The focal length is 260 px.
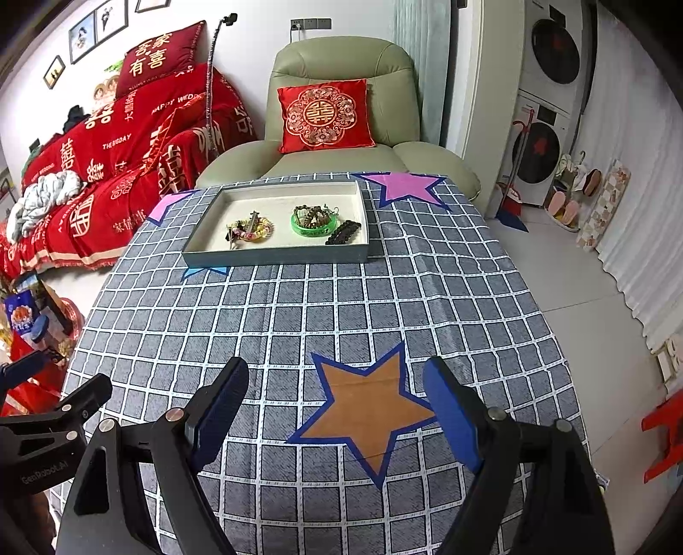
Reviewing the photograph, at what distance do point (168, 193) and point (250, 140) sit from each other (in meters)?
0.771

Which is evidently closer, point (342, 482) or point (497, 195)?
point (342, 482)

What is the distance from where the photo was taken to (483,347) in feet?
0.935

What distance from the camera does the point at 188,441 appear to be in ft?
0.193

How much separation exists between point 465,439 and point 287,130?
3.941 ft

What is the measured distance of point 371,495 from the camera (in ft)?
0.583

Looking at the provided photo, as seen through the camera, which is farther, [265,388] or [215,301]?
[215,301]

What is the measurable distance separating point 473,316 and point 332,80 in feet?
4.141

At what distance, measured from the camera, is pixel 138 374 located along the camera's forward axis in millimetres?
247

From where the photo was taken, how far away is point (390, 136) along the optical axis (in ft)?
3.639

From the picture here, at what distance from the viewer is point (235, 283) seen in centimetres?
35.5

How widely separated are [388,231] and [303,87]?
1010 mm

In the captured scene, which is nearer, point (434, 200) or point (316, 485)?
point (316, 485)

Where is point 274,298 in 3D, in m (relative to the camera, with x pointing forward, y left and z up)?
(0.337, 0.088, -0.027)

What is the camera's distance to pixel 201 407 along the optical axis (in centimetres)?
7.1

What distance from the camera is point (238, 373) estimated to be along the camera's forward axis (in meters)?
0.097

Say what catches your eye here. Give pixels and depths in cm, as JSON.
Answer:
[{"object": "jewelry", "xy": [314, 220], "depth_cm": 42.3}, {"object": "tray", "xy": [274, 255], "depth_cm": 36.5}]

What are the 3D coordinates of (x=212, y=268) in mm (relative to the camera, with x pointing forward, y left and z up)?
(379, 202, 16)
